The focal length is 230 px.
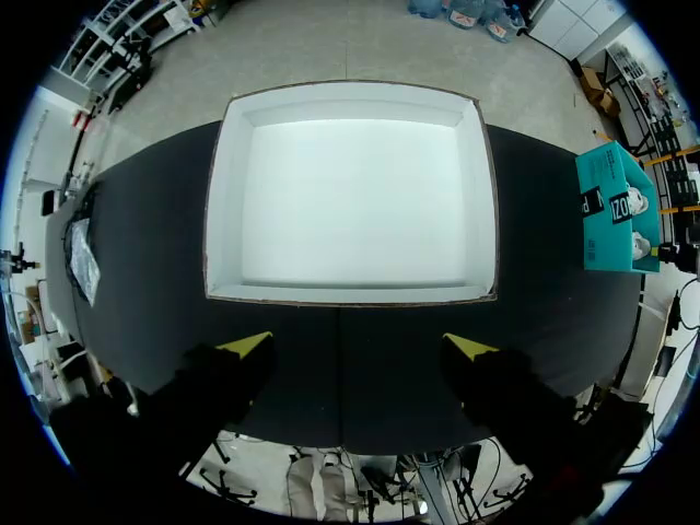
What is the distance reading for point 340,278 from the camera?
1.147ft

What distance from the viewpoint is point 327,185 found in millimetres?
348

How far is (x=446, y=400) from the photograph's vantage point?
356mm

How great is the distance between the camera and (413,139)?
34.4 centimetres

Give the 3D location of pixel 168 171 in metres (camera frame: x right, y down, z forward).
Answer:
(-0.418, -0.195, 0.365)

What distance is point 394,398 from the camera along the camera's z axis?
357mm

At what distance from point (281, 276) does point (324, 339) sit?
123mm

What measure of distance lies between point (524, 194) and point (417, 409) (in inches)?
18.19

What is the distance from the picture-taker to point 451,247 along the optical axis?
1.136ft

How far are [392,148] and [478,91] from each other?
1.420 metres

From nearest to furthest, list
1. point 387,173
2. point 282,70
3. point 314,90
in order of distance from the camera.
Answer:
1. point 314,90
2. point 387,173
3. point 282,70

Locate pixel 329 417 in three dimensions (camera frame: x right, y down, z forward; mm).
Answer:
(-47, 304, 361)

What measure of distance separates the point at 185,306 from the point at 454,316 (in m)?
0.505

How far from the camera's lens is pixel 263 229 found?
0.350m

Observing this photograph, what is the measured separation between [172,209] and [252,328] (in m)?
0.303

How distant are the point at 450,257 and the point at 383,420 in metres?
0.327

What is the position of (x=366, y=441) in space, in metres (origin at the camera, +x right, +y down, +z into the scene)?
(0.025, 0.376, 0.361)

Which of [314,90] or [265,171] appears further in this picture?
[265,171]

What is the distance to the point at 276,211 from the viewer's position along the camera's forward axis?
1.147ft

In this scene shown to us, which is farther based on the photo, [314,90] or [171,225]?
[171,225]

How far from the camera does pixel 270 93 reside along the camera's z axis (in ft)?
0.838

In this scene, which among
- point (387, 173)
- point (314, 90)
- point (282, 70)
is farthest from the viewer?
point (282, 70)

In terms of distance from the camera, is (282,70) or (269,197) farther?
(282,70)
